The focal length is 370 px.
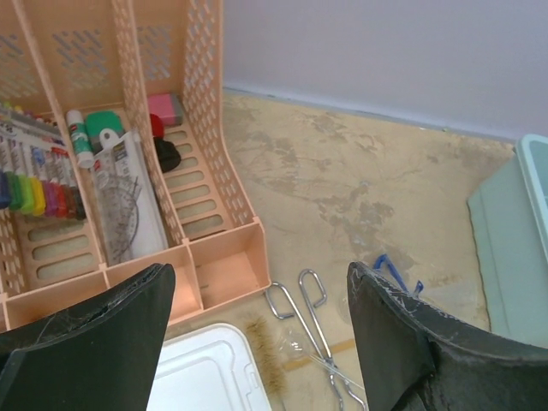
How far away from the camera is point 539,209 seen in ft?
1.470

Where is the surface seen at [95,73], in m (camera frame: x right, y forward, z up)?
(-0.220, 0.454, 0.163)

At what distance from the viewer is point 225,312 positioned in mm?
435

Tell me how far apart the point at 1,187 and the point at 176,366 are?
249 mm

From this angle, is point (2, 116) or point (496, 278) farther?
point (496, 278)

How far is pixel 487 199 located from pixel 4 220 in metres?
0.639

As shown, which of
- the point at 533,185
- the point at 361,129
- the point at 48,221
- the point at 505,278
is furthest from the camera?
the point at 361,129

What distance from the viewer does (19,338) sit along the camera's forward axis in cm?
7.3

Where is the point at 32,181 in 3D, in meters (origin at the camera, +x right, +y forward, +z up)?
(-0.257, 0.392, 0.026)

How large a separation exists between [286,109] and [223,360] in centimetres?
40.0

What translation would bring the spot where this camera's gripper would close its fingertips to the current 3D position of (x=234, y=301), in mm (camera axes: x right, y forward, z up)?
(-39, 262, -81)

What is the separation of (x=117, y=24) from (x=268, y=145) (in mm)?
260

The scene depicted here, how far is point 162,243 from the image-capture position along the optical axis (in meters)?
0.405

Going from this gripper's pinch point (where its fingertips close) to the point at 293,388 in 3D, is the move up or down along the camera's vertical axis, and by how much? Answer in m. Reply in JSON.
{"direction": "down", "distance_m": 0.182}

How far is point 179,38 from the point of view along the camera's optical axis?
453 mm

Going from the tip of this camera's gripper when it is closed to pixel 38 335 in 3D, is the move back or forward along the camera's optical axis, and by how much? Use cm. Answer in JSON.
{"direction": "back", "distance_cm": 7.3}

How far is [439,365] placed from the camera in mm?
66

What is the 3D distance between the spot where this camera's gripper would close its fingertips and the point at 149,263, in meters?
0.252

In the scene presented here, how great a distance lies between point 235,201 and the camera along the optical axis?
453mm

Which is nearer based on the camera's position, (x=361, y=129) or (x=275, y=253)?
(x=275, y=253)

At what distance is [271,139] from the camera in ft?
1.890

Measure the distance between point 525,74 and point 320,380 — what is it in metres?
0.592

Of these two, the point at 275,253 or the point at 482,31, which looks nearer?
the point at 275,253

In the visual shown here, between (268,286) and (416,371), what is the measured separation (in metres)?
0.352

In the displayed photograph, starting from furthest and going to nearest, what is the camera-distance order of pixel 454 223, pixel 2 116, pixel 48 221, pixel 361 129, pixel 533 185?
1. pixel 361 129
2. pixel 454 223
3. pixel 533 185
4. pixel 48 221
5. pixel 2 116

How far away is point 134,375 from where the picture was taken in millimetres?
106

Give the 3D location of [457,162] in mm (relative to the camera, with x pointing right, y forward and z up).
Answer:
(333, 660, 78)
